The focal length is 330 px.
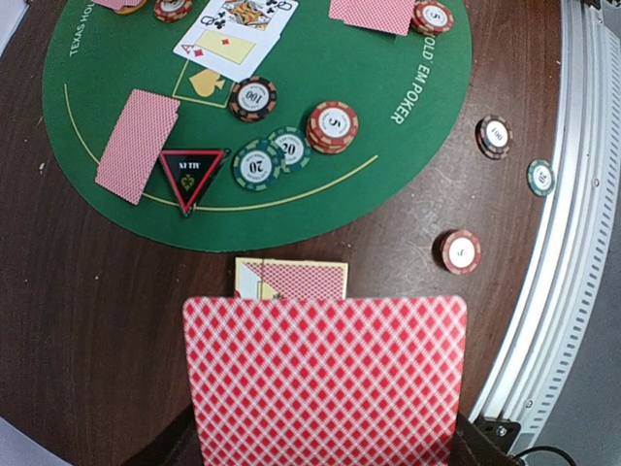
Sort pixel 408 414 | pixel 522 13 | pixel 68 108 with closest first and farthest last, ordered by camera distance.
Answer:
pixel 408 414, pixel 68 108, pixel 522 13

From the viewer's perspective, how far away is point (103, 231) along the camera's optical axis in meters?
0.266

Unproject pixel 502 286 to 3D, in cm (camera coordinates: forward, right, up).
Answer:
(29.2, 18.5, -4.4)

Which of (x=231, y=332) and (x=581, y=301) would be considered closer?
(x=231, y=332)

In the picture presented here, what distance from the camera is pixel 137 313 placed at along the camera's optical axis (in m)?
0.272

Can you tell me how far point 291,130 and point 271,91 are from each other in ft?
0.129

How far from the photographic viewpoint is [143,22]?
256 mm

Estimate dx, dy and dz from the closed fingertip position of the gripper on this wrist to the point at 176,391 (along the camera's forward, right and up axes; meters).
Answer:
(0.184, -0.141, -0.093)

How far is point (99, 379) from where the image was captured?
0.271 m

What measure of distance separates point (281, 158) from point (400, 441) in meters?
0.237

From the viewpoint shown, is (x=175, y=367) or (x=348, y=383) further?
(x=175, y=367)

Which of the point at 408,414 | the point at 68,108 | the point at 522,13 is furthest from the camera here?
the point at 522,13

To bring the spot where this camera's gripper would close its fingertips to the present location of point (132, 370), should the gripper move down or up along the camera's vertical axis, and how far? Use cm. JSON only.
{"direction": "down", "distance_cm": 7.4}

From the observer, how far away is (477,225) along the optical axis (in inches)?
11.32

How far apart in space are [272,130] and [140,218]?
0.470ft

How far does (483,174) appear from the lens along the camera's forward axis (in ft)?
0.938

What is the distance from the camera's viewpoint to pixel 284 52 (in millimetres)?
267

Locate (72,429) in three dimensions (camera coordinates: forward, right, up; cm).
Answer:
(27.1, -29.7, -22.5)

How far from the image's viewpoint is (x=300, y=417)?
66 millimetres

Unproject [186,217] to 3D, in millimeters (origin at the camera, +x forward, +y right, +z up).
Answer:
(268, -115, 21)

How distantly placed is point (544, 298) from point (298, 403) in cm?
34.1

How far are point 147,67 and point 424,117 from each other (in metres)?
0.272

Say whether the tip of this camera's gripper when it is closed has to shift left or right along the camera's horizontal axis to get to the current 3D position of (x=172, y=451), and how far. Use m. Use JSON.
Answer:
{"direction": "left", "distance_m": 0.034}

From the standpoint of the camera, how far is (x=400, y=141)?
0.910 feet

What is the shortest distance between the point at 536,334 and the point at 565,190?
0.163 m

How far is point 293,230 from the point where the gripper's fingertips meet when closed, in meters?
0.194

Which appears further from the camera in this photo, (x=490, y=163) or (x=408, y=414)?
(x=490, y=163)
